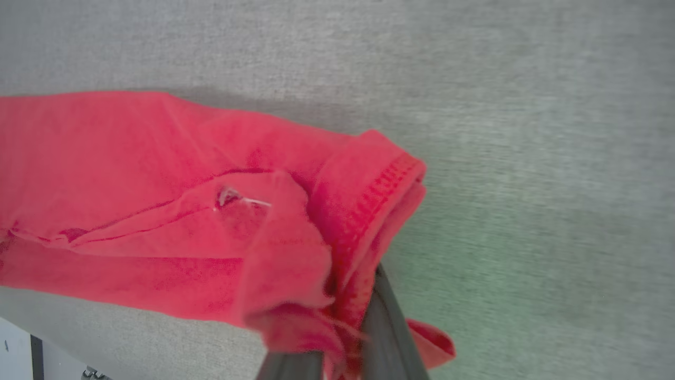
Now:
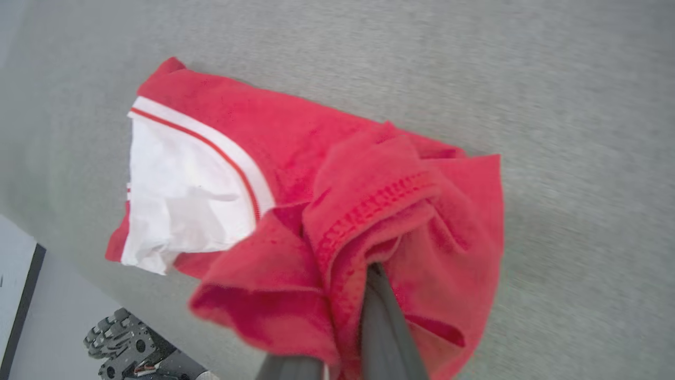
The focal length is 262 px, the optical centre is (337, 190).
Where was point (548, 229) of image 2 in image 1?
[421, 147]
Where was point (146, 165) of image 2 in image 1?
out of view
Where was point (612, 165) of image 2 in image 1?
[490, 32]
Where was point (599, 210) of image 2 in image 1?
[483, 100]
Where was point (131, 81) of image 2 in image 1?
out of view
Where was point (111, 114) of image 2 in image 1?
out of view
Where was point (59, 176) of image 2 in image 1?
out of view
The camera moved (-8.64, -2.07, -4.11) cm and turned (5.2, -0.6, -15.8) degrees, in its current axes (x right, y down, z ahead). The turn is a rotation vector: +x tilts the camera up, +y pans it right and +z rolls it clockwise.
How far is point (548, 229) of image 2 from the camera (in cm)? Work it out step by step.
Match in image 1: (421, 147)
Lens distortion: small
Corrected for the turn = (421, 147) rotated by (-5.2, 0.6, 15.8) degrees = (429, 195)
Disparity in x = 429 - 548 = -119 px
Pixels from centre = 429 - 337 = 92 px
Depth = (focal length × move right - pixels from centre × move ahead) / disparity = (262 × (-8.64) - 92 × (-4.11)) / (-119) = (-2263.68 - (-378.12)) / (-119) = -1885.56 / (-119) = 15.8 cm
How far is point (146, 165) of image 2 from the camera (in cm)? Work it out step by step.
Match in image 1: out of view, so can't triangulate
Depth by eye ≈ 19.6 cm
